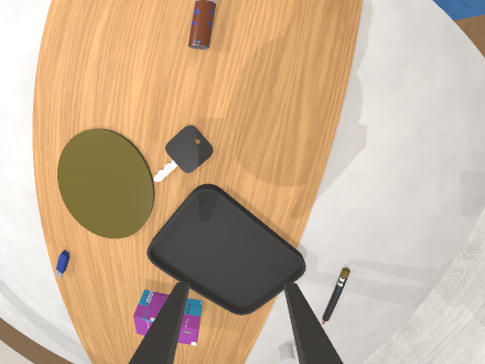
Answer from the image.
Is the arm lined up on the key, give or take 4 centimeters? (yes/no)
Answer: no
How far must I push the gripper forward so the fingertips line up with the spot at (x=32, y=210) in centimetres? Leave out the unit.
Answer: 5.2
Compute the left/right, up/down and forward/back components of the move to the coaster seen at (x=106, y=183), in the hand frame. Give it in centimetres.
Answer: left: 10.5; up: 5.6; forward: 4.6
how to center the jaws on the cap seen at (x=287, y=353)? left or right, up or down, how much
Give it in centimetres.
Answer: right: 6.1; down: 16.1
How far up or down in the gripper frame must the TCP shift to be aligned with the box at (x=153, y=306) in centimetres?
Answer: down: 6.2
How far the fingers are from the pen in centimetres? Leave out the unit.
Answer: 12.9
whats the distance gripper tips -> the spot at (x=248, y=137)
Give it in centimetres. Leave out the unit.
Answer: 10.1
How far forward until the jaws are level with the cap seen at (x=287, y=353) in centimetres? Leave out the unit.
Answer: 4.7
